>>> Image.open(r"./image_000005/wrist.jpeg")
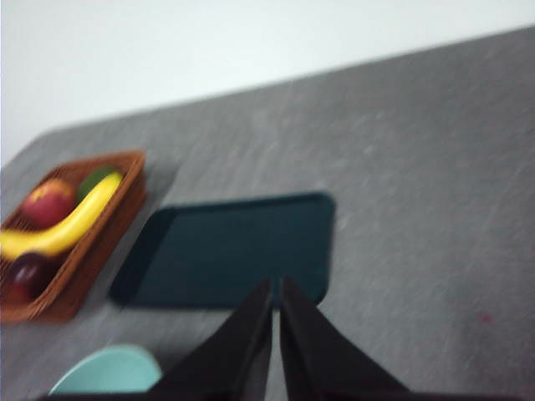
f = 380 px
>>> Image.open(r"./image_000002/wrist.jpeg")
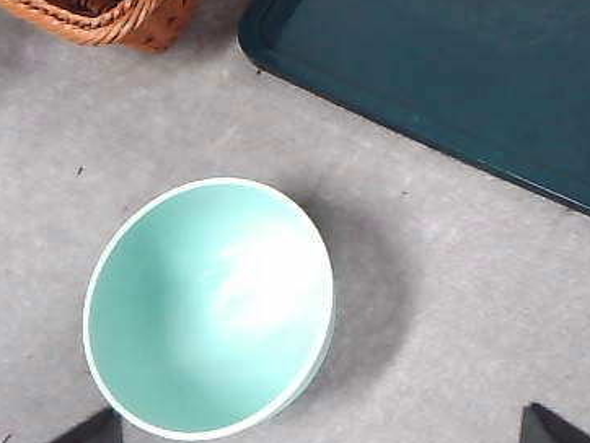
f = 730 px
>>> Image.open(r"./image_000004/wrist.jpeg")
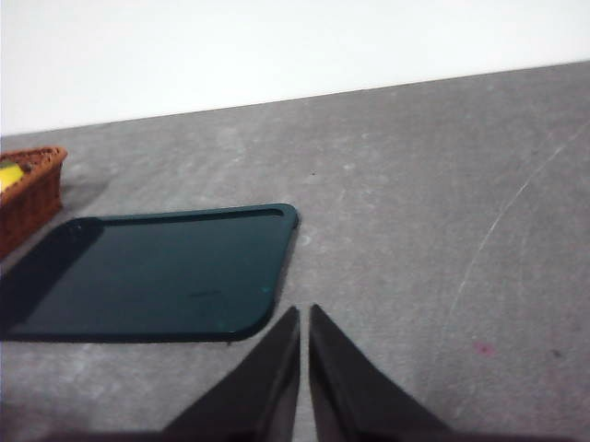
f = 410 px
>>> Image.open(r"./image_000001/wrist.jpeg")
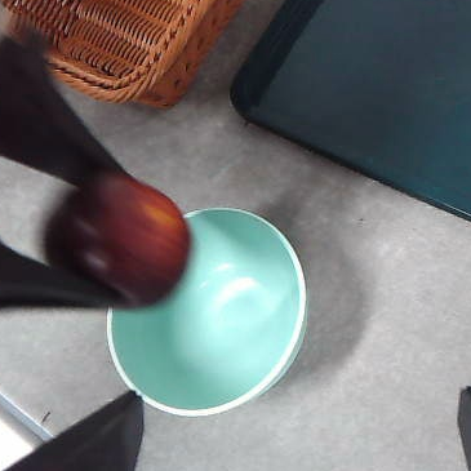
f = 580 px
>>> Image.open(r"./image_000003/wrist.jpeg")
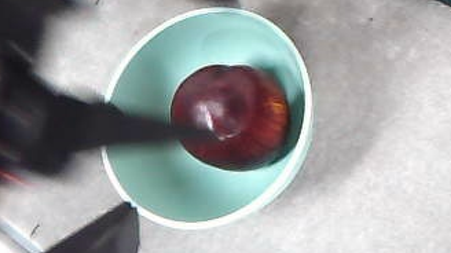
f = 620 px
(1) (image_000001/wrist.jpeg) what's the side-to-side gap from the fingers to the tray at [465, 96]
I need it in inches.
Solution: Around 4.2 in to the right.
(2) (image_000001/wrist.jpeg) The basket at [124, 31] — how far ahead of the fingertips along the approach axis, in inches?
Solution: About 16.1 in, forward only.
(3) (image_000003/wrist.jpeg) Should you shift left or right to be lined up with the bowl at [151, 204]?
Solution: Left, judging by the image.
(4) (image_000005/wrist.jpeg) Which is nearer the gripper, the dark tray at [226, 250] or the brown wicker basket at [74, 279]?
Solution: The dark tray, it's closer.
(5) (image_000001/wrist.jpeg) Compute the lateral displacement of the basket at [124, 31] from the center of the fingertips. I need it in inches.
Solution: 5.6 in to the left, roughly.
